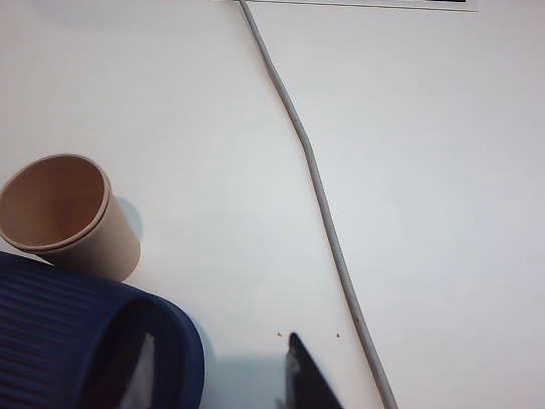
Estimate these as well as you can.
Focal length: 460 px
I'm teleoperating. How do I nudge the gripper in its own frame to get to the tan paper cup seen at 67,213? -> Left by 148 millimetres, down by 137 millimetres and forward by 221 millimetres.
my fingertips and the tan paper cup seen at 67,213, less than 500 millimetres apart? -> Yep.
